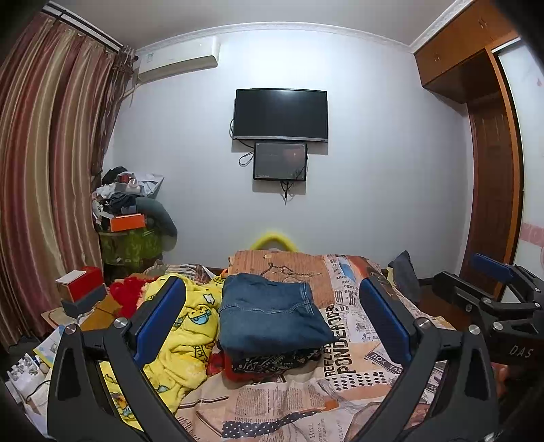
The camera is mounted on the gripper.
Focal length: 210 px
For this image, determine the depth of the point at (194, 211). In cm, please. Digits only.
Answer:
169.9
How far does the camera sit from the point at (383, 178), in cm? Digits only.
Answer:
157.1
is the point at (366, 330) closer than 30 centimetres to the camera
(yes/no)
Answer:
No
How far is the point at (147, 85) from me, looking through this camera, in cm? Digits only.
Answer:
151.9
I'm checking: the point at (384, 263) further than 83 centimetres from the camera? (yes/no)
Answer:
Yes
